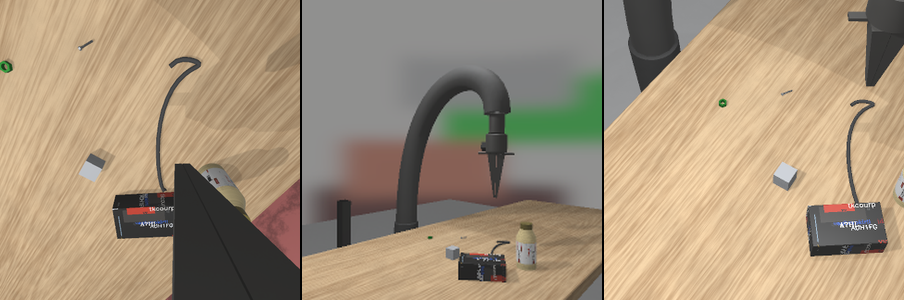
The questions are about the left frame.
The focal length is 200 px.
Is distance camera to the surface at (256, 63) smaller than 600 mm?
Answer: Yes.
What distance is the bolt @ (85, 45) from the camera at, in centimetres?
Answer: 25.2 cm.
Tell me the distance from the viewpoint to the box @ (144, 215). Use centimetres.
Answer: 31.8 cm.
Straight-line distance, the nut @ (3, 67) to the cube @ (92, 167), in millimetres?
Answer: 177 mm.
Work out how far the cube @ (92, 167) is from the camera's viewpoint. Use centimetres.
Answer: 29.5 cm.
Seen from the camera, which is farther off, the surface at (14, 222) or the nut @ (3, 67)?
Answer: The surface at (14, 222).
